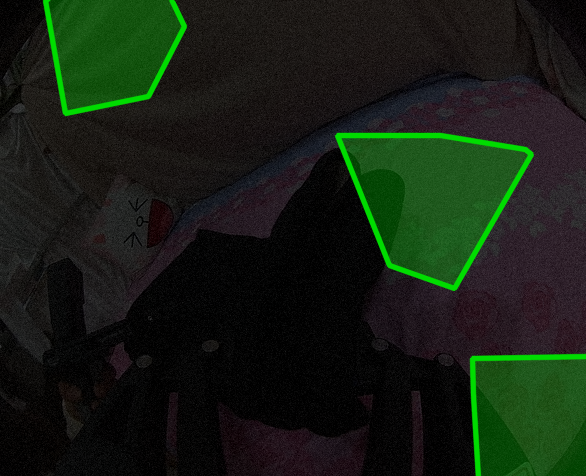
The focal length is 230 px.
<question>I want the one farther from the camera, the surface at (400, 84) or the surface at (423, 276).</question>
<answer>the surface at (400, 84)</answer>
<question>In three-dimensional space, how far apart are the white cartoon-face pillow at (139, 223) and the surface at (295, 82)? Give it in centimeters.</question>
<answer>approximately 72.3 cm</answer>
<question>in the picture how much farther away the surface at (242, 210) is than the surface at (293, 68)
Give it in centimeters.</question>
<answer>approximately 17.1 cm</answer>
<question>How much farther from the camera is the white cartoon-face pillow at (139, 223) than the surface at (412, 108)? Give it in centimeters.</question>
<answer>approximately 37.5 cm</answer>
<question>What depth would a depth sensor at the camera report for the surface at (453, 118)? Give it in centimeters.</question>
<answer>approximately 25.6 cm</answer>
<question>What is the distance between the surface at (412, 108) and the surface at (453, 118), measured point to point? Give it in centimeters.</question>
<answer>approximately 10.3 cm</answer>
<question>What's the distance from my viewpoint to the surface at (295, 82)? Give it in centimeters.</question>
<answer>approximately 34.6 cm</answer>
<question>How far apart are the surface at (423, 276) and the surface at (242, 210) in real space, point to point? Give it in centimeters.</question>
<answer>approximately 40.8 cm</answer>
